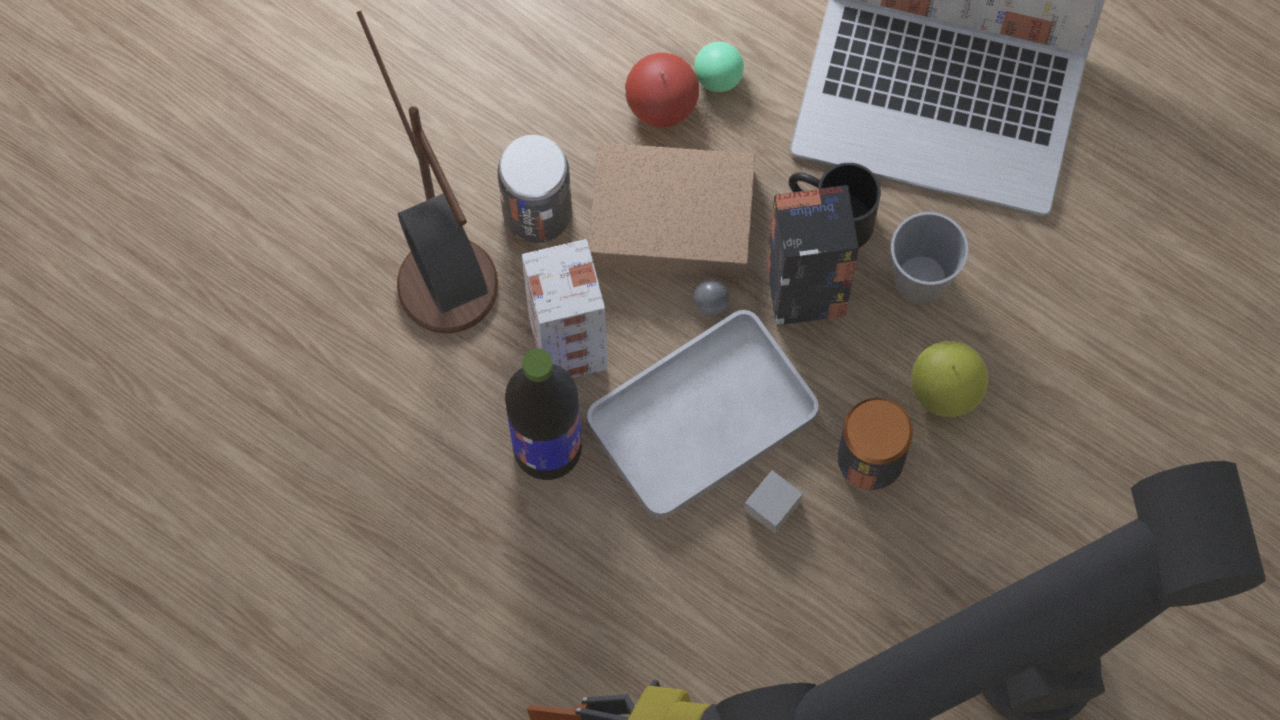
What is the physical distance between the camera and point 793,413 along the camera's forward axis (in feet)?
10.56

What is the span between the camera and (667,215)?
324.0 cm

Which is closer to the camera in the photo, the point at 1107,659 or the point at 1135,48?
the point at 1107,659

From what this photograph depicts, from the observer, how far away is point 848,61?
333.8 cm

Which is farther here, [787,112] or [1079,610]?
[787,112]

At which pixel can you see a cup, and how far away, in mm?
[927,256], 3272 mm

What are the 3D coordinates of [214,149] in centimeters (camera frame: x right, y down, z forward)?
(-48.4, -23.9, 332.1)

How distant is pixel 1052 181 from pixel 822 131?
0.27 metres

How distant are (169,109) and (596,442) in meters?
0.63

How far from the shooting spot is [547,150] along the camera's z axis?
3166mm

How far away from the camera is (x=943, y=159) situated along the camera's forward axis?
10.831ft

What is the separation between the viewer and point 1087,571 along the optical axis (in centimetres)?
264.5

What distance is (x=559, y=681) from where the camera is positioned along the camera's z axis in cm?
313.0

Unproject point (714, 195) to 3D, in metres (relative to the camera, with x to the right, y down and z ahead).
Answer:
(0.083, -0.183, 3.247)

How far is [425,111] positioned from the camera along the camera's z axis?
333.4 cm

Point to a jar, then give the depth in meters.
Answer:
(535, 189), 3.152 meters

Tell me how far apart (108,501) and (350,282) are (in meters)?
0.36

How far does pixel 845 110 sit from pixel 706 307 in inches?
11.48

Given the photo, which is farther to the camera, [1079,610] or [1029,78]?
[1029,78]
